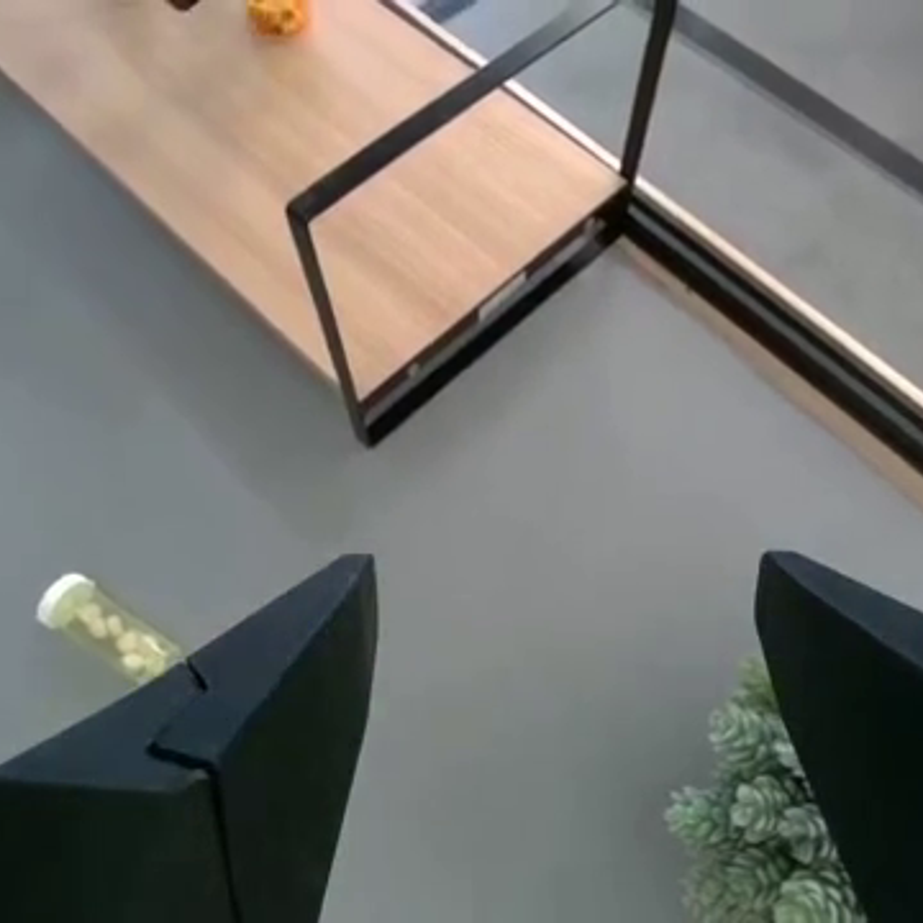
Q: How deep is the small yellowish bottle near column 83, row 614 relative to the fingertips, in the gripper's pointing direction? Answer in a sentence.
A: The axial distance from the jaws to the small yellowish bottle near column 83, row 614 is 9.4 in.
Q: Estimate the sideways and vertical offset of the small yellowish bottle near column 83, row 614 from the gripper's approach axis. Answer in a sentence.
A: In the gripper frame, pointing the fingers straight at the small yellowish bottle near column 83, row 614 calls for a shift of 8.1 in to the left and 5.7 in down.
